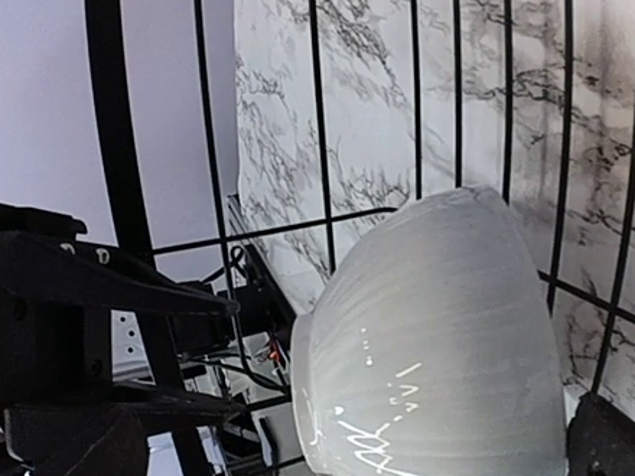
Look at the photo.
Operator: Guess how far point [54, 323] is from the lens. I need it in centimeters. Leave out the unit.
Robot: 17.7
Operator: Please report the distance between the lens and point [482, 444]. I need it in centimeters. Leave out the unit.
Robot: 9.9
Operator: Next, the distance between point [134, 346] and point [520, 413]. I need it in centimeters. Leave out the unit.
Robot: 48.8
Operator: Estimate the distance from the camera to point [520, 413]. I need it in centimeters. Leave out the unit.
Robot: 9.8
Operator: Need depth of point [461, 140] from the camera. I need it in centimeters. Leave out the unit.
Robot: 22.2
Operator: Between point [64, 130] and point [134, 346], which is further from where the shot was taken?
Robot: point [64, 130]
